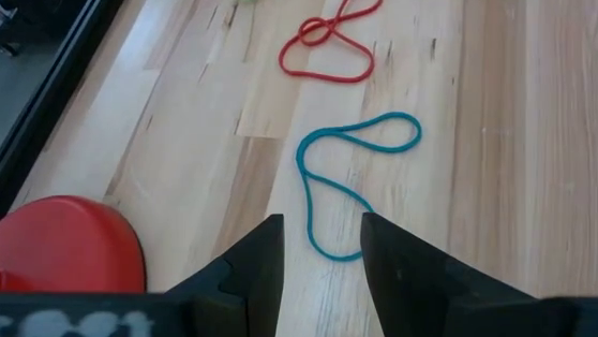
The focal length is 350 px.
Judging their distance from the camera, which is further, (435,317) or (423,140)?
(423,140)

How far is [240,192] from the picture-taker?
21.6cm

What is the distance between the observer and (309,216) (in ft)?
0.639

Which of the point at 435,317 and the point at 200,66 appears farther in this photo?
the point at 200,66

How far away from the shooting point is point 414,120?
0.199 m

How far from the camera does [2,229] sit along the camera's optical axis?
0.229 m

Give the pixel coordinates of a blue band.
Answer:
[300,155]

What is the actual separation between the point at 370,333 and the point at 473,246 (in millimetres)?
63

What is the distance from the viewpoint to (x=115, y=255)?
200mm

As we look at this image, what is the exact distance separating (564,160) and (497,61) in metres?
0.067

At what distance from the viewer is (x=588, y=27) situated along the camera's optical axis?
19.2 centimetres

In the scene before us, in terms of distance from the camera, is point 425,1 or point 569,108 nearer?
point 569,108

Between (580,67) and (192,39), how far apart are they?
10.65 inches

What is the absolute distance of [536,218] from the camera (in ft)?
0.529

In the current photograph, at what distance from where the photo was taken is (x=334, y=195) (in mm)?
196

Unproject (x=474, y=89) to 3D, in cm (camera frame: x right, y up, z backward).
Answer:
(9.9, 4.5, -19.7)

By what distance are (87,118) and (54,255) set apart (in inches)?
5.26

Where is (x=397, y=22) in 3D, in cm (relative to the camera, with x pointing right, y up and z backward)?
(6.6, 9.9, -23.5)
